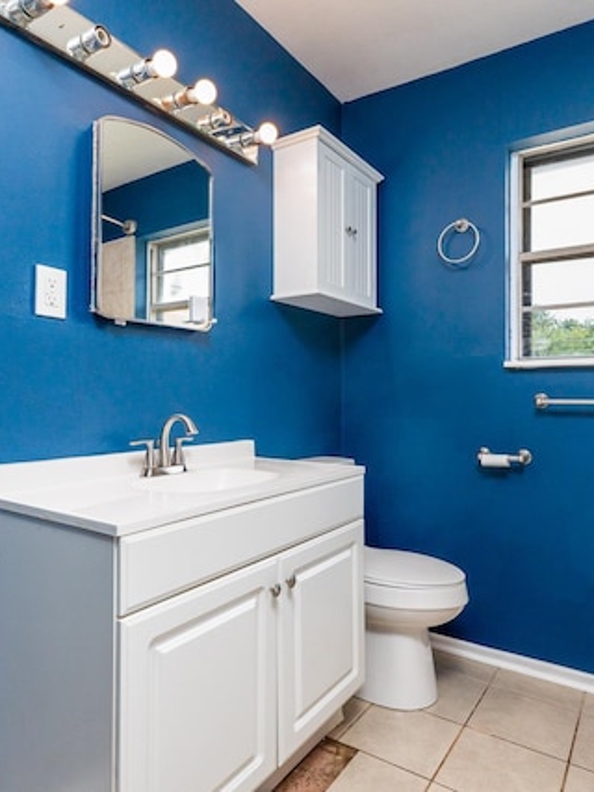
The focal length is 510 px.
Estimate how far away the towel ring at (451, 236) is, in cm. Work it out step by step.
Endpoints: (459, 217), (459, 267)
Actual span: about 21.0 cm
Span in the image = 267 - 217 = 50 px
Depth = focal length * actual span / span in the image = 510 * 21.0 / 50 = 214.2 cm
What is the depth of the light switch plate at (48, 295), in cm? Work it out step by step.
Endpoints: (50, 266), (49, 318)
Actual span: about 12.9 cm
Span in the image = sqrt((50 - 49)^2 + (318 - 266)^2) = 52 px
Depth = focal length * actual span / span in the image = 510 * 12.9 / 52 = 126.5 cm
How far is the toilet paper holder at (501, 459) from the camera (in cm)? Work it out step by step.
Endpoints: (476, 456), (532, 459)
Actual span: about 22.2 cm
Span in the image = sqrt((532 - 476)^2 + (459 - 456)^2) = 56 px
Depth = focal length * actual span / span in the image = 510 * 22.2 / 56 = 202.2 cm
